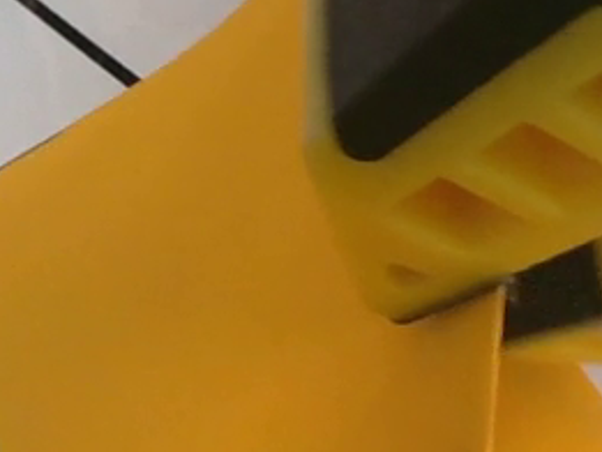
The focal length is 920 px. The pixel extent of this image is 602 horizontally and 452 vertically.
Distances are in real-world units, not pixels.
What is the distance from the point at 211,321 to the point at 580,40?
0.351 ft

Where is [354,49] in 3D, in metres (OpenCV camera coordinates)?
(0.004, -0.013, 0.068)

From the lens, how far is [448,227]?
81 millimetres

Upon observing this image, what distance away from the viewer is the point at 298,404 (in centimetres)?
13.3

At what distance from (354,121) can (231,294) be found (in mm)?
88

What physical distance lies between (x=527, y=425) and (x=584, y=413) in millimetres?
11

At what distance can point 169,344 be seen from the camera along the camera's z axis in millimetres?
155

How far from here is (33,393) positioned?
0.522 feet

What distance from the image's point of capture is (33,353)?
0.536 ft

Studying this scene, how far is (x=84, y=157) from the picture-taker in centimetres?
18.9

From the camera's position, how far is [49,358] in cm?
16.2

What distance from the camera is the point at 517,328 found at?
10.3 centimetres

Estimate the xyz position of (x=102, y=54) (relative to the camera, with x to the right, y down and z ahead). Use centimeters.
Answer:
(-4.5, -4.0, 21.7)

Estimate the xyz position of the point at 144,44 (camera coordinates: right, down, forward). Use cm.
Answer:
(-3.6, -4.2, 21.9)

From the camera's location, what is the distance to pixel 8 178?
7.39 inches
